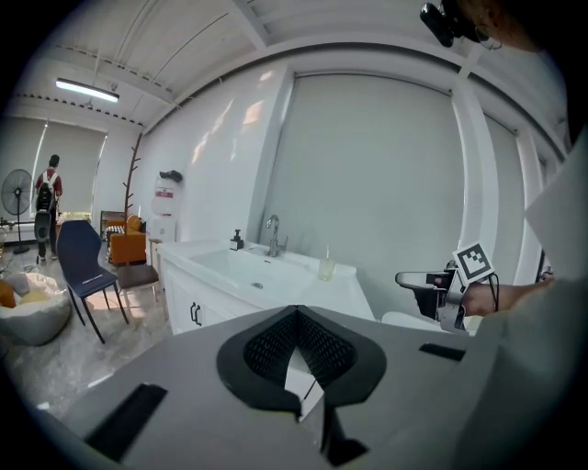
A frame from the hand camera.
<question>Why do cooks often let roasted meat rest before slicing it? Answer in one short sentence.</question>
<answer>Resting helps the meat hold on to its juices when it is cut.</answer>
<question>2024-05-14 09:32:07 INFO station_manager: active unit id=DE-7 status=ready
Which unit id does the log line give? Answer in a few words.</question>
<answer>Unit id DE-7</answer>
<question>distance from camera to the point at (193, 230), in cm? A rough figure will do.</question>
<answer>123 cm</answer>
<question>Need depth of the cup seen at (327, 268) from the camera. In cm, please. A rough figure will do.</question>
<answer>66 cm</answer>
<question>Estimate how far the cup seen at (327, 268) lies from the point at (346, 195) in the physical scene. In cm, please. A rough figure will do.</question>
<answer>56 cm</answer>
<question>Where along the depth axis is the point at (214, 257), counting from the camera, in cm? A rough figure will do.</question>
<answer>76 cm</answer>
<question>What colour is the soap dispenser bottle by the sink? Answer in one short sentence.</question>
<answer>The soap dispenser bottle is black.</answer>
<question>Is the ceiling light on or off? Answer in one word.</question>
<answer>On</answer>
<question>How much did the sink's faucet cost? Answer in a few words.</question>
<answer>The photo can't tell that.</answer>
